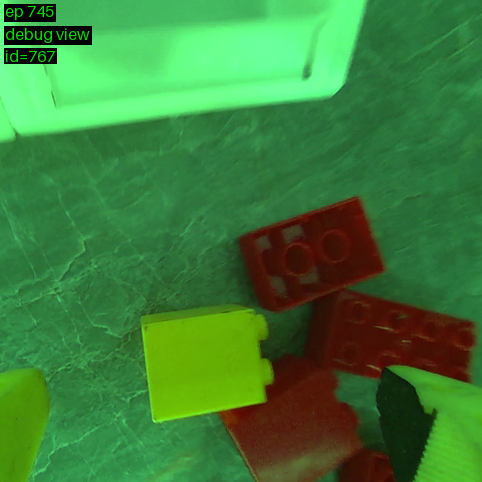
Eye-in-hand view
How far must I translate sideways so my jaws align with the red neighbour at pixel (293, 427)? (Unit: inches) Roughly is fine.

Right by 1 inch

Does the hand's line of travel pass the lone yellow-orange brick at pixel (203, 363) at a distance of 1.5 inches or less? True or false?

True

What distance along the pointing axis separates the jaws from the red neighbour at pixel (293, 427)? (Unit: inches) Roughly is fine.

1 inch

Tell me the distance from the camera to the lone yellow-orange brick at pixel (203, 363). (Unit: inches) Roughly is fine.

5 inches

